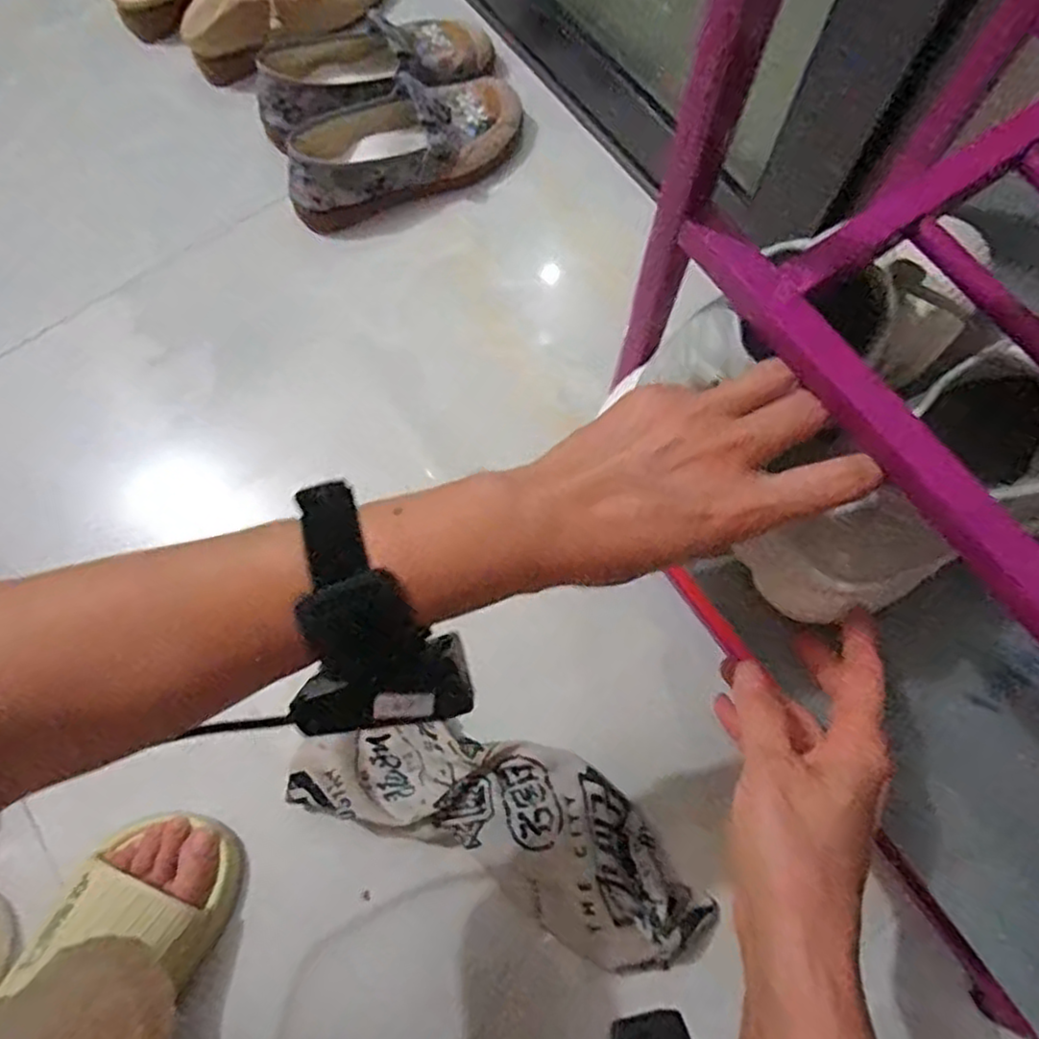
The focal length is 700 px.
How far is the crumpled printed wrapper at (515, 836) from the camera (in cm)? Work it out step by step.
Edges: (311, 738), (705, 945)
Actual size across the view ~ 32.7 cm
Size in pixels = sqrt((705 - 311)**2 + (945 - 738)**2) = 445 px
Distance = focal length * actual size / size in pixels = 700 * 32.7 / 445 = 51.4 cm
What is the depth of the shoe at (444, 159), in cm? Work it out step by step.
Edges: (288, 186), (521, 103)
Actual size across the view ~ 23.8 cm
Size in pixels = sqrt((521 - 288)**2 + (186 - 103)**2) = 247 px
Distance = focal length * actual size / size in pixels = 700 * 23.8 / 247 = 67.4 cm
